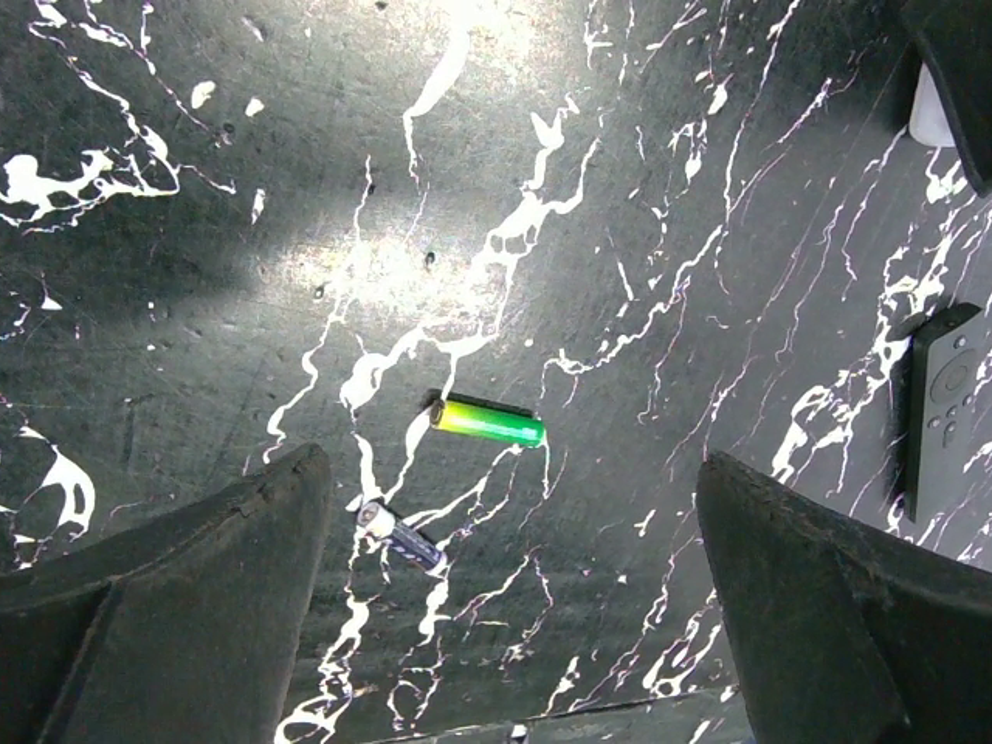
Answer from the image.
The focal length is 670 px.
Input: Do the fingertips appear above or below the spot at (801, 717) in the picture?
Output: Above.
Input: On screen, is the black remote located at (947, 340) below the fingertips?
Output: No.
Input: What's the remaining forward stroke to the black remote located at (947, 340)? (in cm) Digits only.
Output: 13.9
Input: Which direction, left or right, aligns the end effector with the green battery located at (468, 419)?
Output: left
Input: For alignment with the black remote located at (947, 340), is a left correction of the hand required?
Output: No.
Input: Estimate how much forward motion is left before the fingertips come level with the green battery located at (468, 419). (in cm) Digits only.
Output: 5.3
